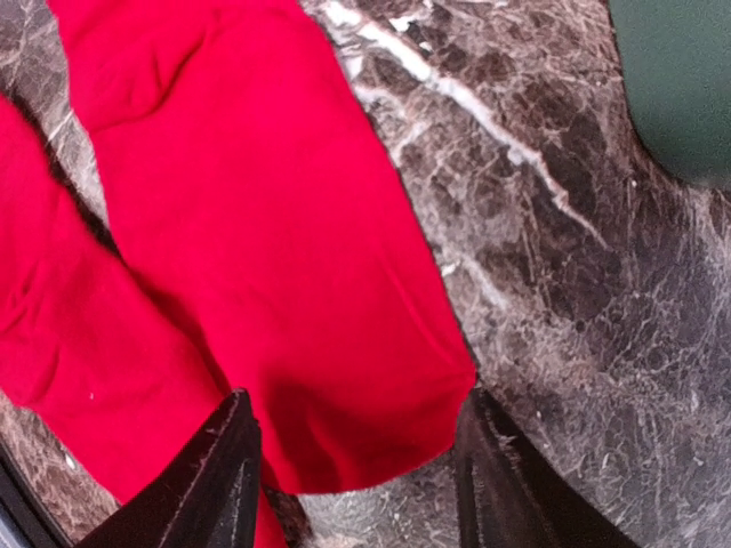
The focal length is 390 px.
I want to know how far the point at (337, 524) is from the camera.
Approximately 0.107m.
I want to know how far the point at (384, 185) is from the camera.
Approximately 0.096m.
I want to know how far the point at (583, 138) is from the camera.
Approximately 0.093m.
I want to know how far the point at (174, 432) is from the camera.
Approximately 0.096m.
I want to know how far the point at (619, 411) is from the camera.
Approximately 0.098m.
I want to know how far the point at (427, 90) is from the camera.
Approximately 0.096m.
